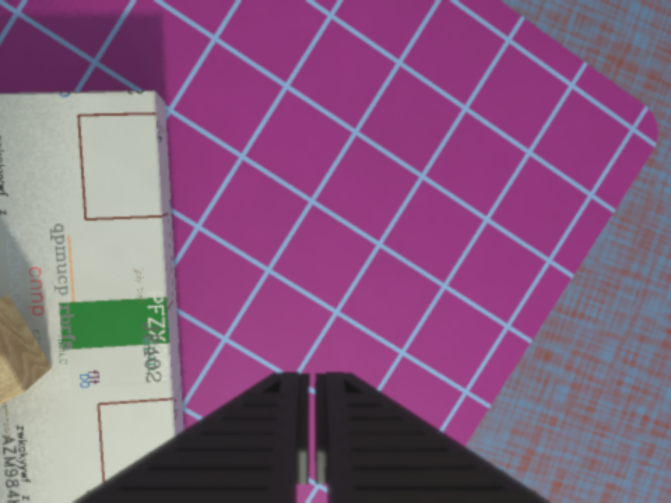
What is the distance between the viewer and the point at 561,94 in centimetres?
32.6

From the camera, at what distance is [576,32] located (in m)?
0.325

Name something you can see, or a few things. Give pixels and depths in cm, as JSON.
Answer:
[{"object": "box", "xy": [63, 261], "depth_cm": 26.6}]

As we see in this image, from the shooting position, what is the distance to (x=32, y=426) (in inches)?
10.61

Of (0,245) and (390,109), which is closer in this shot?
(0,245)

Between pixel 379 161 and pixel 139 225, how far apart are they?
0.116 meters

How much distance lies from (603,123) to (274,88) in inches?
6.35

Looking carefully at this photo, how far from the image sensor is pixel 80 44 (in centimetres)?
29.4

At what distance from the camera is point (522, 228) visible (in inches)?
12.95

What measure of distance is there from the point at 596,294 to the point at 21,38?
0.296 metres

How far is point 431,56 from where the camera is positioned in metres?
0.316

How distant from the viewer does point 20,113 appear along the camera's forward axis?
0.849 ft

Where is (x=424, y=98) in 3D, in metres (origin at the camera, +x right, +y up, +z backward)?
(0.042, 0.072, -0.317)

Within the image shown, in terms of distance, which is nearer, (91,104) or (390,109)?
(91,104)

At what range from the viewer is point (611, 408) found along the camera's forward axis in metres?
0.344

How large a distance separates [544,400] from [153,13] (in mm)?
264

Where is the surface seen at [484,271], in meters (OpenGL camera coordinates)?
(0.073, -0.010, -0.328)
